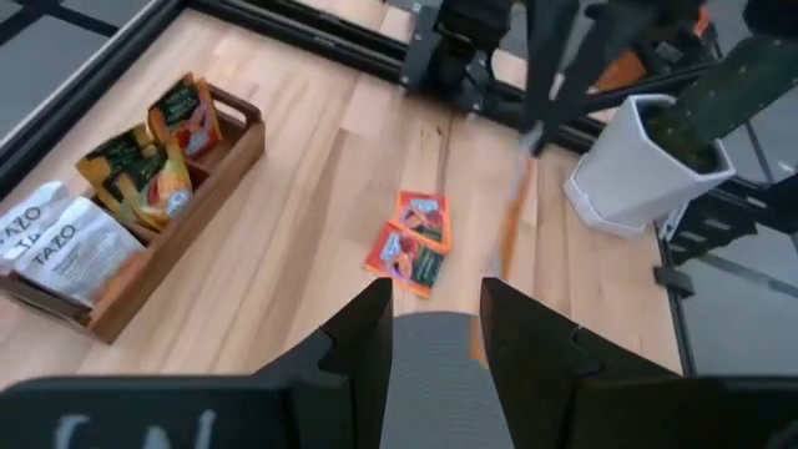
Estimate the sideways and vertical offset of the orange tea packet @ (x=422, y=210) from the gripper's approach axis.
right by 1.2 cm, then down by 8.7 cm

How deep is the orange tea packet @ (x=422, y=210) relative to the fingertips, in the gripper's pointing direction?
35.9 cm

